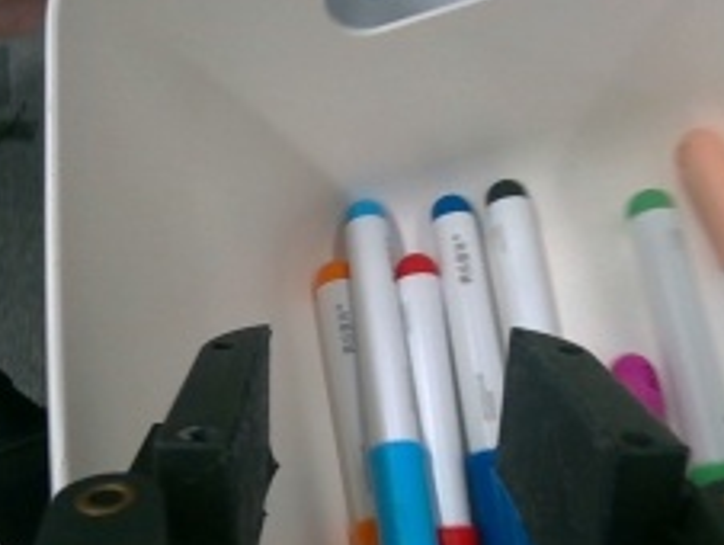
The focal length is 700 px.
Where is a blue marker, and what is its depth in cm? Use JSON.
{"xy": [398, 456], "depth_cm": 20.4}
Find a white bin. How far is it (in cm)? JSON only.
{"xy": [241, 113], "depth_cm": 18.8}
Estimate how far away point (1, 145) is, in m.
1.239
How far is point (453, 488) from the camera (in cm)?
20.2
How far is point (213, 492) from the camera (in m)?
0.073
